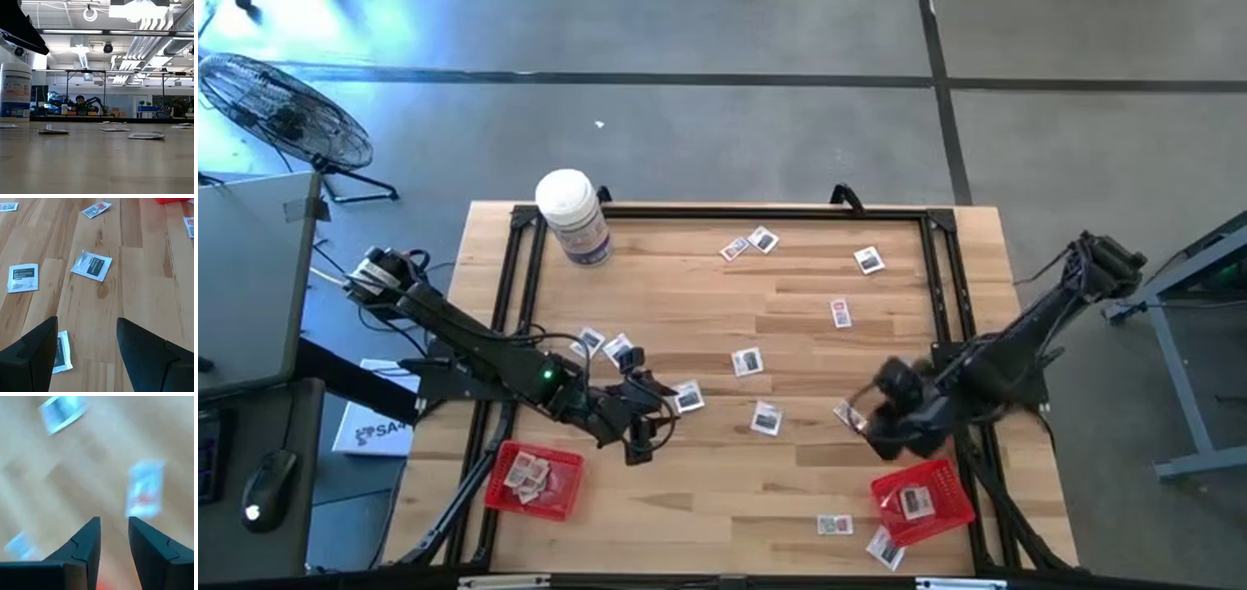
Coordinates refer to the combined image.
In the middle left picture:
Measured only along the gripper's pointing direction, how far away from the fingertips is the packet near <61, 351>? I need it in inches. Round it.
Approx. 4 inches.
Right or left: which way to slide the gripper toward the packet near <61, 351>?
I'm going with left.
